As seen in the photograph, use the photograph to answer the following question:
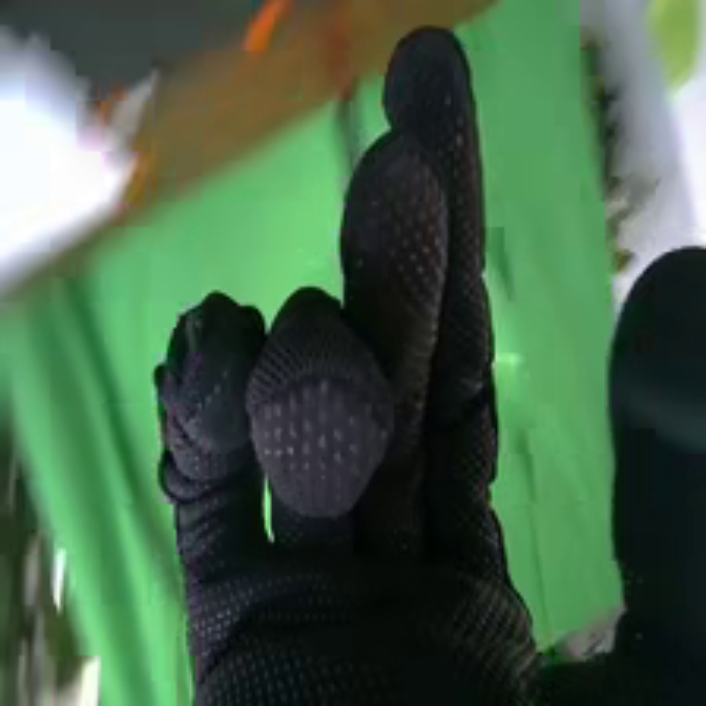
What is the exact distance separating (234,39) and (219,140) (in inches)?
3.04

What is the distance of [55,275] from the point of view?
30.4 centimetres

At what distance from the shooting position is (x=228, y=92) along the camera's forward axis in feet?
0.834

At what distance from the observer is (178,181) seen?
299mm

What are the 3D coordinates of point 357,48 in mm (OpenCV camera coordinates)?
(1, -145, 302)

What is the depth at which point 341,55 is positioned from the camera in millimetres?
296

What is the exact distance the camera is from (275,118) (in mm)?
312

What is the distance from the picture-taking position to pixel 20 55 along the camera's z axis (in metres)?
0.162

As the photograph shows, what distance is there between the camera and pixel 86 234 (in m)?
0.284

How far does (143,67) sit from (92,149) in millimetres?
55

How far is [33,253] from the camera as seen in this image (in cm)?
26.5

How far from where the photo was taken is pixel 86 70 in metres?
0.183

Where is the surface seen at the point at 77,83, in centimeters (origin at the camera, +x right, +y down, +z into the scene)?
(-14.7, -7.9, 18.6)

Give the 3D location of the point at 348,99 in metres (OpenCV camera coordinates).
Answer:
(-0.008, -0.142, 0.357)
